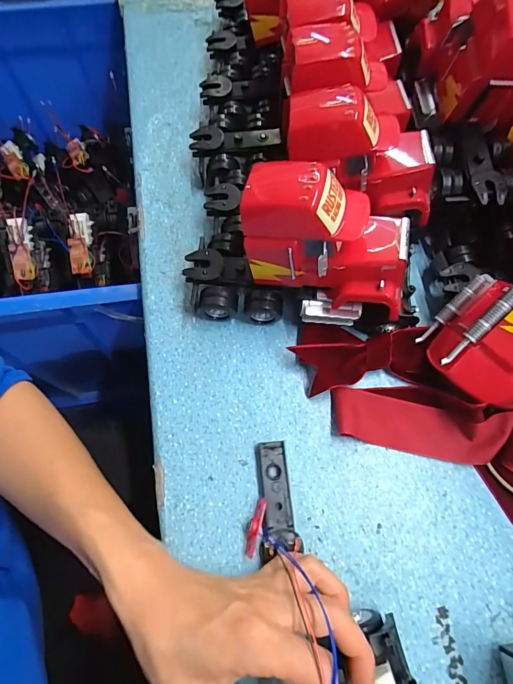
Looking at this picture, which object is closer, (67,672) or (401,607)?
(401,607)

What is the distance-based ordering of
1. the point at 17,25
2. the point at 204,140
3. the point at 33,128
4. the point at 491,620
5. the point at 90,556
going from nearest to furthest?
the point at 90,556 < the point at 491,620 < the point at 204,140 < the point at 17,25 < the point at 33,128

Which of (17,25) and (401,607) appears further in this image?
(17,25)

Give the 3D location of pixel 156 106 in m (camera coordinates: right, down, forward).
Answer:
(-0.112, -0.265, 0.428)

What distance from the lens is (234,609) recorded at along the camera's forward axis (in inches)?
8.25

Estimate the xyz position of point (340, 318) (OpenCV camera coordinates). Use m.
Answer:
(0.070, -0.020, 0.315)

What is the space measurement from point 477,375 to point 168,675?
0.879 feet

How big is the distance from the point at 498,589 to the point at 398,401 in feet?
0.473

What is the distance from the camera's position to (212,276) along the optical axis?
316 millimetres

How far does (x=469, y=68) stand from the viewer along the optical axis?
0.312 metres

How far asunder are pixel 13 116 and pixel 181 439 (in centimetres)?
64.7

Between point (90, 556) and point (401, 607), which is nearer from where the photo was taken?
point (90, 556)

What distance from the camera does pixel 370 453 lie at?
0.301 metres

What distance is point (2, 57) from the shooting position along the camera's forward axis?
56.2cm

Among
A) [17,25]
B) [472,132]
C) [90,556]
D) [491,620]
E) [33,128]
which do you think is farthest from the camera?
[33,128]

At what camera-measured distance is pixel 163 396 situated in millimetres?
313

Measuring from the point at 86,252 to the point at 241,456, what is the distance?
0.355 m

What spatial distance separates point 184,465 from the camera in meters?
0.294

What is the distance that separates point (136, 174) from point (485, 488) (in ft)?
1.400

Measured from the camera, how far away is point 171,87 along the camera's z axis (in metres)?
0.444

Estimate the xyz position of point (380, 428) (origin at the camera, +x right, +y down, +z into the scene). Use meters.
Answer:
(0.099, 0.069, 0.305)

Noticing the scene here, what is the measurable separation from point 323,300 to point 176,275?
0.140 metres

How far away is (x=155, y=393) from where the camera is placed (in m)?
0.313
